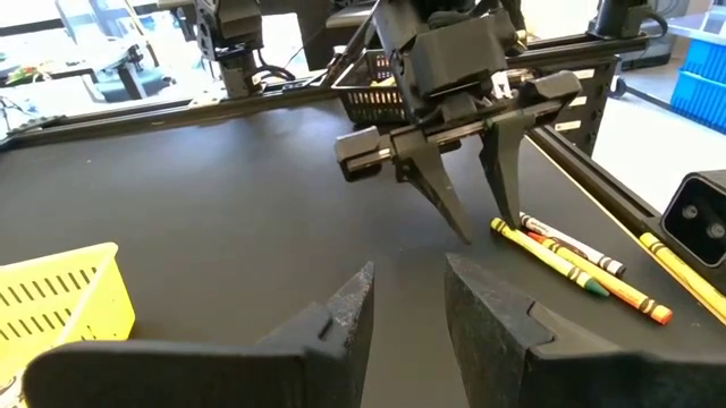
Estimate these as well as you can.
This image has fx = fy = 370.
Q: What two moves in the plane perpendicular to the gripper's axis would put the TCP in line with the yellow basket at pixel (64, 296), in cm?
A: left by 20.6 centimetres, down by 7.9 centimetres
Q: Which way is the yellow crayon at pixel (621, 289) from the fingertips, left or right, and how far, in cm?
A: right by 13.8 centimetres
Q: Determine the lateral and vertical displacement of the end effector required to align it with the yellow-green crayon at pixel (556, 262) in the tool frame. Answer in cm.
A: right by 11.2 centimetres, down by 5.9 centimetres
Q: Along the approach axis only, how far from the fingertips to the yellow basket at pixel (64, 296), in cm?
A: 10.3 centimetres
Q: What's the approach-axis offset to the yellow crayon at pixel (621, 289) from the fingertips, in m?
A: 0.087 metres
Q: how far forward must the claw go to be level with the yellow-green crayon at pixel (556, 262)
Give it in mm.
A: 114 millimetres
